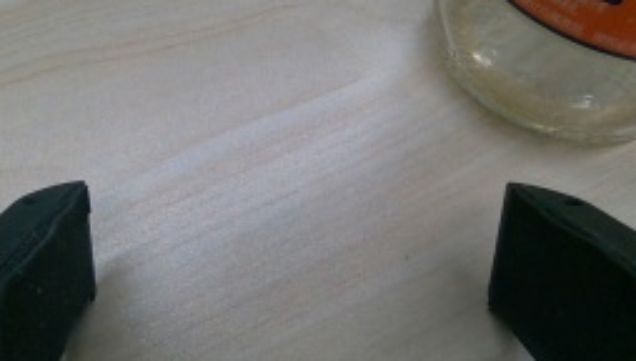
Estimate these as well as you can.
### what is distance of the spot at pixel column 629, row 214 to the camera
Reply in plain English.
Estimated at 12.2 cm.

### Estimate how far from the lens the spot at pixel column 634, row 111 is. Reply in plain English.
I'd estimate 11.0 cm.

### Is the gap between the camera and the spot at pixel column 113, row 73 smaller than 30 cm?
yes

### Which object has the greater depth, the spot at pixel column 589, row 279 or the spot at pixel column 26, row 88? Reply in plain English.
The spot at pixel column 26, row 88 is further.

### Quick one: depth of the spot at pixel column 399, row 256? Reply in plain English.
Looks like 11.1 cm.

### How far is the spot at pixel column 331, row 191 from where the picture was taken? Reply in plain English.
It's 11.7 cm away.

